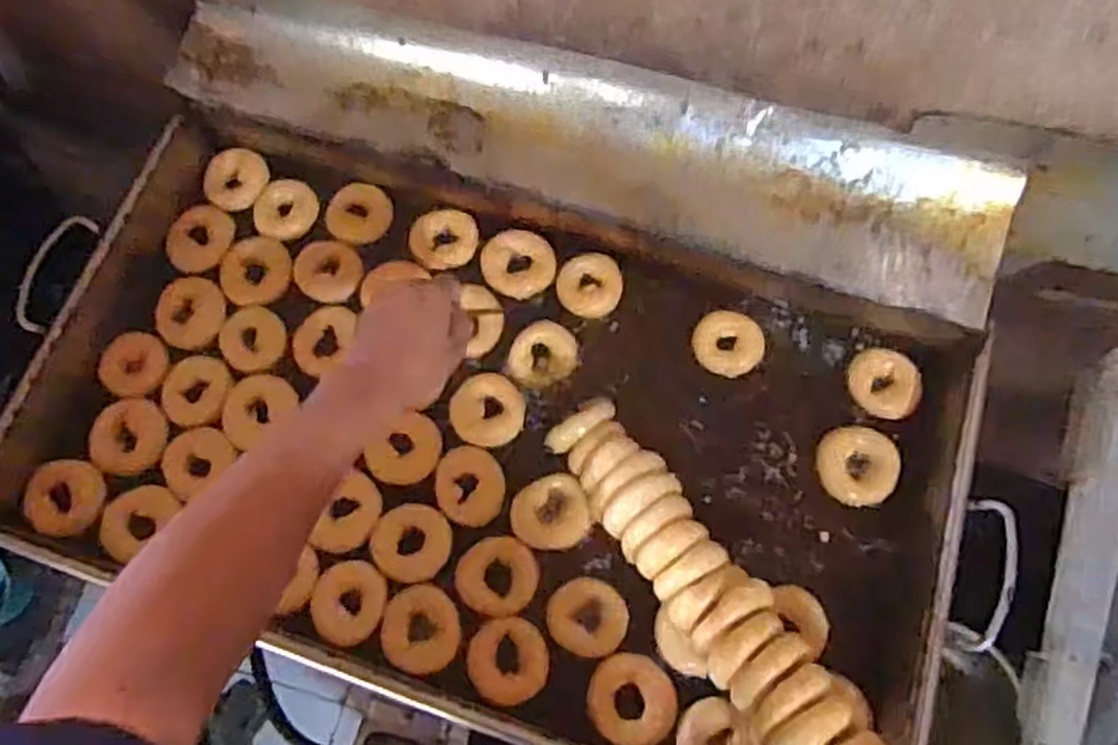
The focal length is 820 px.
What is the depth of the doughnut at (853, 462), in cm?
78.8
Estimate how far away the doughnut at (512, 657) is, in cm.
75.0
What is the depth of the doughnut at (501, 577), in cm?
75.7
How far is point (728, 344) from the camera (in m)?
0.825
